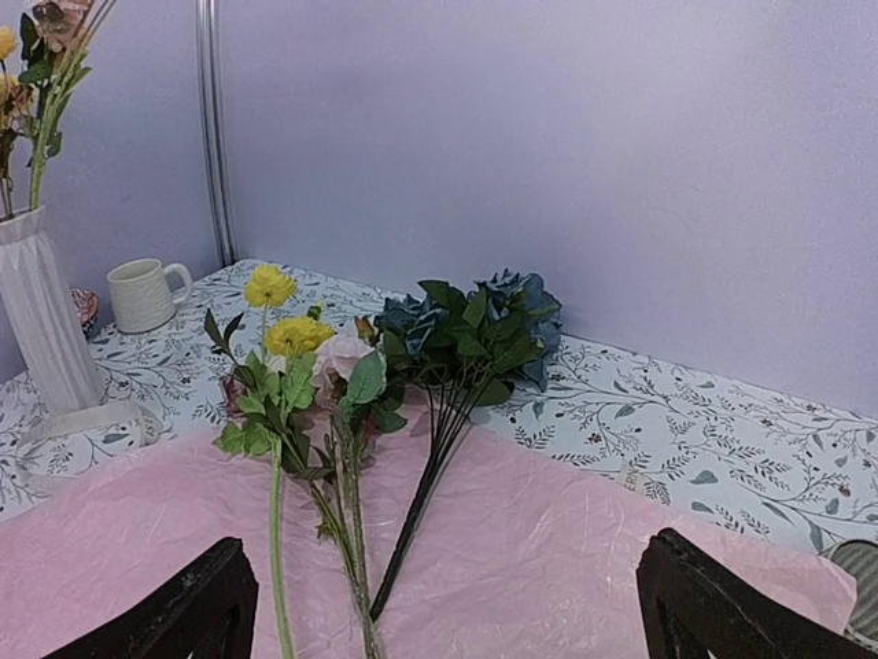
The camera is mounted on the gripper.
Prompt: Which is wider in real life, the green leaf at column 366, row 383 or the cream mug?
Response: the cream mug

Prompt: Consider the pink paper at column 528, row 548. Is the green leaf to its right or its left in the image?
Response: left

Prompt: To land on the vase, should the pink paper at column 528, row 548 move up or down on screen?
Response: up

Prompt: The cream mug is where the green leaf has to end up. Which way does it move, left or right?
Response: left

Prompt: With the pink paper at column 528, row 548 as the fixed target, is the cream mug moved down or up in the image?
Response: down

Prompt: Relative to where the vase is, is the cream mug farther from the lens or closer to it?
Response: farther

